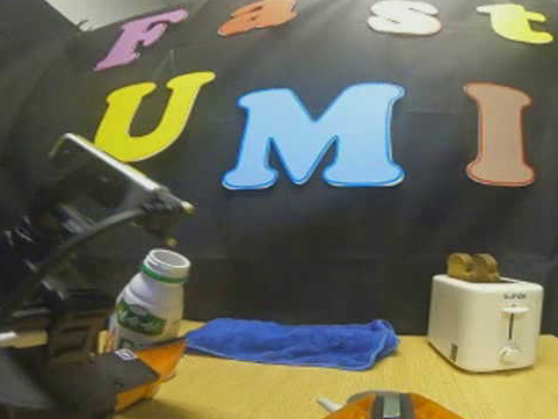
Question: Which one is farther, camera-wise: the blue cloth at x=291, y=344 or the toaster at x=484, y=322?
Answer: The blue cloth.

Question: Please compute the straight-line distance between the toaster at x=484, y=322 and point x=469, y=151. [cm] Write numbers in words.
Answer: Thirty-nine centimetres.

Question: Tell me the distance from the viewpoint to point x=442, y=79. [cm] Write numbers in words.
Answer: Seventy centimetres.

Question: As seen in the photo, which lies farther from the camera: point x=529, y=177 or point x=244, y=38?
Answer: Point x=244, y=38.

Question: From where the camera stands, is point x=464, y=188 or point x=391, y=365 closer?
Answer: Point x=391, y=365.

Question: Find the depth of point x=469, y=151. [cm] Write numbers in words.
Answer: Sixty-three centimetres.

